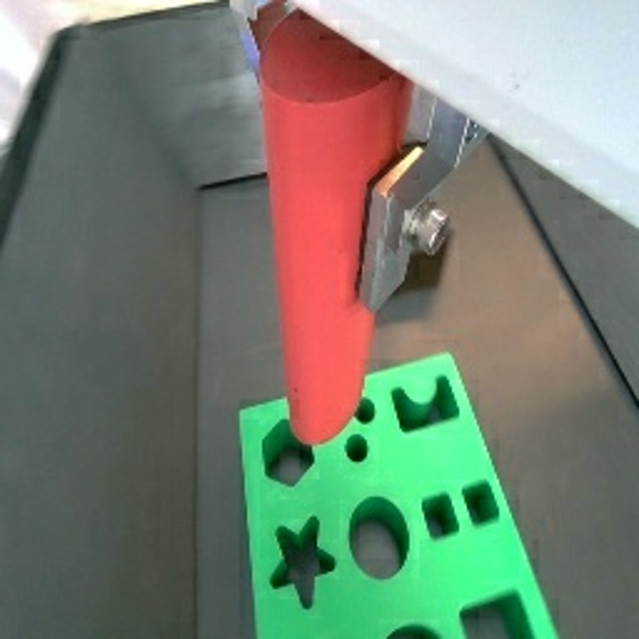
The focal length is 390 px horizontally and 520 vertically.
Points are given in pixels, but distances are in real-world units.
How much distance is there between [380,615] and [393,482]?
8.4cm

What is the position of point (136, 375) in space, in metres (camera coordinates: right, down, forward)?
(-0.186, 0.042, 0.412)

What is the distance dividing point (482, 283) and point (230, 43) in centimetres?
46.3

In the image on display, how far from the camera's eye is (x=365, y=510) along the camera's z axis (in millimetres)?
374

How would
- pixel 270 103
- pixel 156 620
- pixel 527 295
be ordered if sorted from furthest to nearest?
pixel 527 295 → pixel 156 620 → pixel 270 103

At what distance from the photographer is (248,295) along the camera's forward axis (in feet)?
1.751

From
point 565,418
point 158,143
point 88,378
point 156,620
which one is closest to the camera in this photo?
point 156,620

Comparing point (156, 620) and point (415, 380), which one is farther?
point (415, 380)

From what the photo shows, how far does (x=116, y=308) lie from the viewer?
425 millimetres

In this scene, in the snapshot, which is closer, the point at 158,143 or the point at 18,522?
the point at 18,522

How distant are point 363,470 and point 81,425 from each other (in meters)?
0.259

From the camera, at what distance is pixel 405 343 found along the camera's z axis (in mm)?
488

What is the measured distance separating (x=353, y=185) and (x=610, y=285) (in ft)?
1.661

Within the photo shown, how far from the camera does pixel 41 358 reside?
0.346 metres

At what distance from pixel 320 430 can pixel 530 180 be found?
536mm

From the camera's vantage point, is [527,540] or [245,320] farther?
[245,320]

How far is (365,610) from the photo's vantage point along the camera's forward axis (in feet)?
1.035

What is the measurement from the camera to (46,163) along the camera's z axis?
42.9 centimetres

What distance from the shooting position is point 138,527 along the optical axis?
35.2 centimetres

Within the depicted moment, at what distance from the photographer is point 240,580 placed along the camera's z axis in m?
0.375

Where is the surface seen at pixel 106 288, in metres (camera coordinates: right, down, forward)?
(-0.226, -0.028, 0.425)

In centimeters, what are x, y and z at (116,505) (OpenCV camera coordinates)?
(-17.4, 12.2, 34.4)

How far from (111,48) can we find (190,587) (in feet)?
1.927
